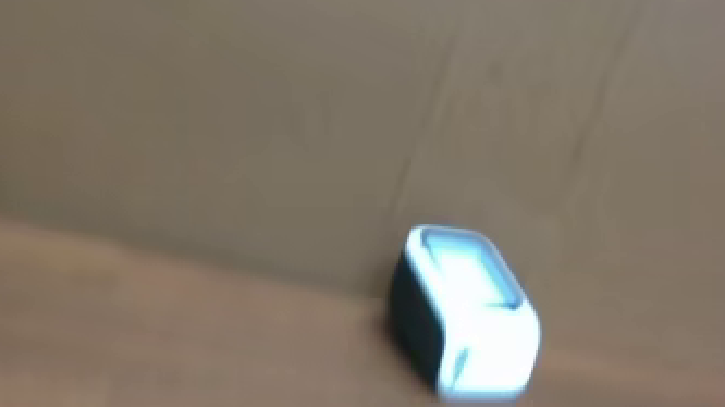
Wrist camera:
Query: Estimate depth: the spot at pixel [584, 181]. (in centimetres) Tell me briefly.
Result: About 67.3 cm from the camera.
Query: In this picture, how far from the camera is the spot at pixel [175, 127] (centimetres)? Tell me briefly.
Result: The camera is 60.6 cm from the spot at pixel [175, 127].
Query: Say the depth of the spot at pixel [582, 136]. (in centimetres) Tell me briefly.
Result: About 65.7 cm.
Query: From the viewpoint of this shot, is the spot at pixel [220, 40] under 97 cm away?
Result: Yes.
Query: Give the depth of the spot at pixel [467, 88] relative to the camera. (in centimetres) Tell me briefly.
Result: 62.6 cm from the camera.
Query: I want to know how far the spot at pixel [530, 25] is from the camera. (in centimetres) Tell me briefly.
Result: About 61.4 cm from the camera.
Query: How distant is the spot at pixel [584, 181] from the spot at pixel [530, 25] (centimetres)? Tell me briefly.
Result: Straight line: 15.6 cm.
